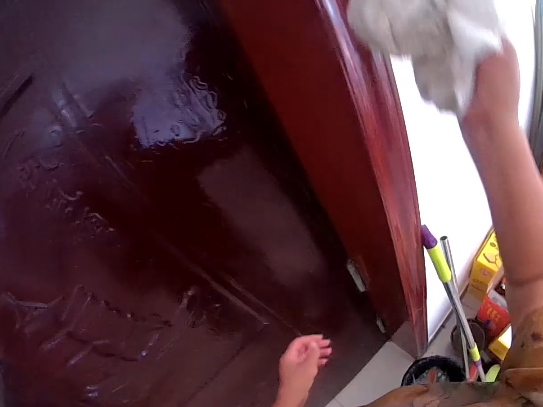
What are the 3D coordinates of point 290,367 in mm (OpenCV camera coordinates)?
(20, 261, 387)

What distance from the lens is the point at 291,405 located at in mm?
342

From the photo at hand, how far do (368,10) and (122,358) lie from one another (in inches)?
24.50

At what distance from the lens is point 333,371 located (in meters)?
1.062

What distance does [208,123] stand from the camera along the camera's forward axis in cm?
39.2

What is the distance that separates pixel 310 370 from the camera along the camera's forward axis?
1.253 ft

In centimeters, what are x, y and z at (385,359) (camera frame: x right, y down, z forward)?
(57.3, 82.9, 120.4)

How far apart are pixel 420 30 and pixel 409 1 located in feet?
0.078

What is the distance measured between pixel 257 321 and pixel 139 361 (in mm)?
293

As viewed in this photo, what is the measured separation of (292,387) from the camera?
361mm

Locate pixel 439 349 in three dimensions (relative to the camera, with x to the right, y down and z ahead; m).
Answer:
(0.808, 0.731, 1.044)

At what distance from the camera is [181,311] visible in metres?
0.476

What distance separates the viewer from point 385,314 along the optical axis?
1.021m

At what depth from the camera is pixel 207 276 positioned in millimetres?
498

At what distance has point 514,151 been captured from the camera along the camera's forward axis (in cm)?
15.6
